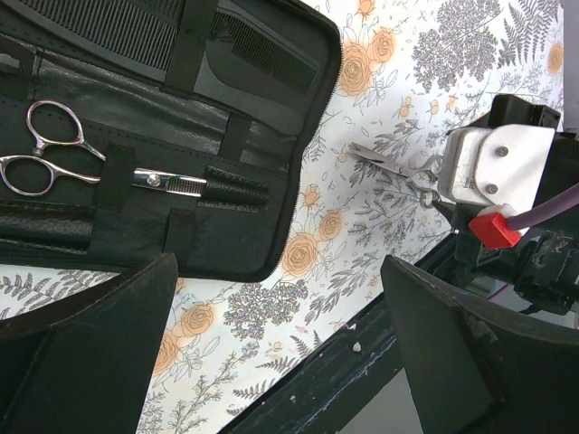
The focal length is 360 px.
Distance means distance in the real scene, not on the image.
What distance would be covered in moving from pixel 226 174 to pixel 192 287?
0.303 ft

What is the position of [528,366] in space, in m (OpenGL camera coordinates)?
(0.044, -0.026, -0.062)

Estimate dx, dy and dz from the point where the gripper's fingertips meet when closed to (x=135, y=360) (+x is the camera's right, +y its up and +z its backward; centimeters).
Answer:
(-4.5, -2.6, 3.9)

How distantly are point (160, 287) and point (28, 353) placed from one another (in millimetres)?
68

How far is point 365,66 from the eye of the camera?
1.043ft

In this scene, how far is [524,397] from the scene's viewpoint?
6.4 centimetres

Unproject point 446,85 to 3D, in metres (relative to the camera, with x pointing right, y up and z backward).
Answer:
(0.177, 0.145, -0.379)

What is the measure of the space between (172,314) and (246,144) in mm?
143

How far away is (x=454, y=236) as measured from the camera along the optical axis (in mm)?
453

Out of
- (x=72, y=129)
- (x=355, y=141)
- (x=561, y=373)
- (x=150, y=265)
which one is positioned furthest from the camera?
(x=355, y=141)

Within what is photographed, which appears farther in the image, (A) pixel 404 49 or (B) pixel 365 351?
(B) pixel 365 351

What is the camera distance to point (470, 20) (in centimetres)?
37.6

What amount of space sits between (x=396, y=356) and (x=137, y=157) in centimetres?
38.4

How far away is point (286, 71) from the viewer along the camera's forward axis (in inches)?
10.27

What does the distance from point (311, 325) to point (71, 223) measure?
0.24m

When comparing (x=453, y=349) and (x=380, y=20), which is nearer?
(x=453, y=349)

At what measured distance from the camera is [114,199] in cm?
22.4

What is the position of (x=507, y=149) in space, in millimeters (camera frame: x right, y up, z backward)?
(117, 37, -183)

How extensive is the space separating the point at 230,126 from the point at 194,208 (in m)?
0.07

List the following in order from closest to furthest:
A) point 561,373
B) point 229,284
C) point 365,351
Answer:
point 561,373 → point 229,284 → point 365,351

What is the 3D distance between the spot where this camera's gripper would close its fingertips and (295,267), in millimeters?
181

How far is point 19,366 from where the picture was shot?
62 millimetres

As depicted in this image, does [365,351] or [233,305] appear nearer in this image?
[233,305]

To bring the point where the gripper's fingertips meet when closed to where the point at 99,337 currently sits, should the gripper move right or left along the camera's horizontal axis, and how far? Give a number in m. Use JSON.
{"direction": "left", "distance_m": 0.045}

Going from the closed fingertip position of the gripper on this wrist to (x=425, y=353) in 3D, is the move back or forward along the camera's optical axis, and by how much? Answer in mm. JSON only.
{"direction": "back", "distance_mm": 43}

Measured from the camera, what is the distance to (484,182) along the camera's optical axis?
0.19 m

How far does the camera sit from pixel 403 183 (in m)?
0.38
